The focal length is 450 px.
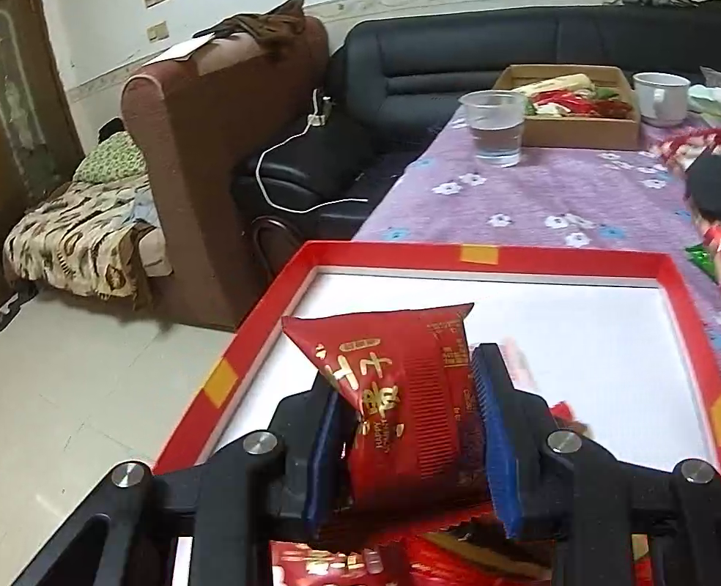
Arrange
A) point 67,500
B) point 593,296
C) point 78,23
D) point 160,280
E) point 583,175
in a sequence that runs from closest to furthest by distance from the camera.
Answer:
1. point 593,296
2. point 583,175
3. point 67,500
4. point 160,280
5. point 78,23

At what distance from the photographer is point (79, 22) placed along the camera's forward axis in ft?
7.121

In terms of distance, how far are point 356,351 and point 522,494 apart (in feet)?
0.159

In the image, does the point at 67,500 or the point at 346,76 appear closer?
the point at 67,500

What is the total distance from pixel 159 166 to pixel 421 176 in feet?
3.335

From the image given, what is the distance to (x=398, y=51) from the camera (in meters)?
1.486

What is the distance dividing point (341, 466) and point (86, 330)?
81.78 inches

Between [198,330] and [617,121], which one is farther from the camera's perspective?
[198,330]

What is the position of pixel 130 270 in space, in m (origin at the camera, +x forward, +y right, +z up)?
(1.494, -0.838, 0.059)

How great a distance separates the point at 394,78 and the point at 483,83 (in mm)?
338

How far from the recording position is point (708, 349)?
18.7cm

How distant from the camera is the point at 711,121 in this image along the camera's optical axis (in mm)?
461

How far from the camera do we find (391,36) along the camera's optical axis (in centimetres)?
149.7

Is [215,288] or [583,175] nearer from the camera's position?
[583,175]

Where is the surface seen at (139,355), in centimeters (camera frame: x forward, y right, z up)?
(155.4, -83.4, -25.3)

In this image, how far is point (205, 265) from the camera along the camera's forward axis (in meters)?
1.386

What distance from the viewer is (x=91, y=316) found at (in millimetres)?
1839

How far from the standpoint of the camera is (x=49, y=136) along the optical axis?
2.452 m

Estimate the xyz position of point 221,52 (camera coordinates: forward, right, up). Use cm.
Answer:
(119.2, -44.4, 71.4)

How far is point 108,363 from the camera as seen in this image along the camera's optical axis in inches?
61.11

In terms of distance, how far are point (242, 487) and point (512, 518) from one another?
0.147ft

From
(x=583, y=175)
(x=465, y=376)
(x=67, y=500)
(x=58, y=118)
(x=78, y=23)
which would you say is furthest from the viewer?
(x=58, y=118)

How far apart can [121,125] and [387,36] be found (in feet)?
6.102
